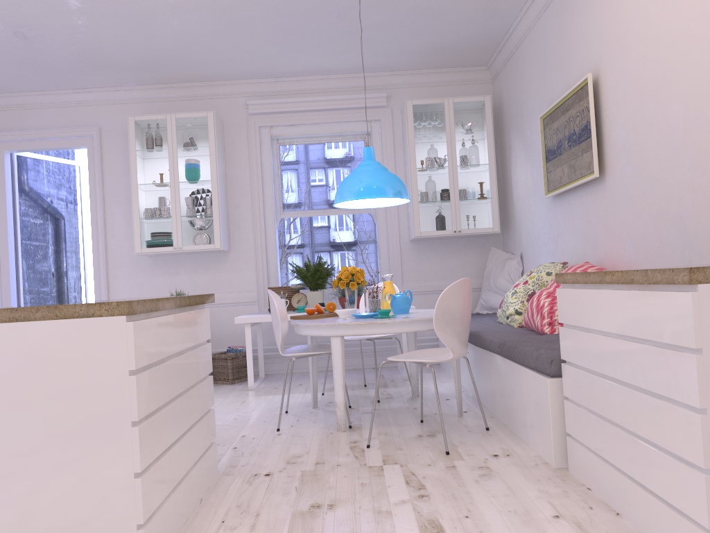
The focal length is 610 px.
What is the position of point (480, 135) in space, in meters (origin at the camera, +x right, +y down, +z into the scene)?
(1.19, -1.24, 5.81)

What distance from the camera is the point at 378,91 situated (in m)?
6.21

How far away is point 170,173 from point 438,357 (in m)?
3.55

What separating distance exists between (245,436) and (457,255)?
3275mm

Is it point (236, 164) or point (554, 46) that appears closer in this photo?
point (554, 46)

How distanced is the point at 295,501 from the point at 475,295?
404 centimetres

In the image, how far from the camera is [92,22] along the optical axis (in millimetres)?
4648

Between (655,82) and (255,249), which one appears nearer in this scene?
(655,82)

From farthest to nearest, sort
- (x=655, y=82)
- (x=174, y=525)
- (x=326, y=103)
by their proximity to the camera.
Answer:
(x=326, y=103) → (x=655, y=82) → (x=174, y=525)

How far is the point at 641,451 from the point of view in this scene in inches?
76.2

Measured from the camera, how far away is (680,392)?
66.3 inches

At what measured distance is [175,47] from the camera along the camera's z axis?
5.22 m

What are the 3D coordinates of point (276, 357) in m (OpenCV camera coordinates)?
(-0.78, 0.90, 6.13)

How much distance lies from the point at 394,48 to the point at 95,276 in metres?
3.67

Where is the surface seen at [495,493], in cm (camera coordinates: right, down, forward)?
(55, 89, 241)

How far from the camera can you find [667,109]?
9.72 feet

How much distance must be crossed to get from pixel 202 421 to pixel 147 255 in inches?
147

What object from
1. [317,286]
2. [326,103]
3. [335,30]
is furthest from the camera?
[326,103]

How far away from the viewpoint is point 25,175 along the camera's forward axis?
256 inches

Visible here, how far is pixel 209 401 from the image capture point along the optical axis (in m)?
2.80

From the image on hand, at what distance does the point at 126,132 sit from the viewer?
20.2 ft

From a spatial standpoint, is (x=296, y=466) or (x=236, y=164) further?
(x=236, y=164)

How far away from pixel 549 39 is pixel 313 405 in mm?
3146
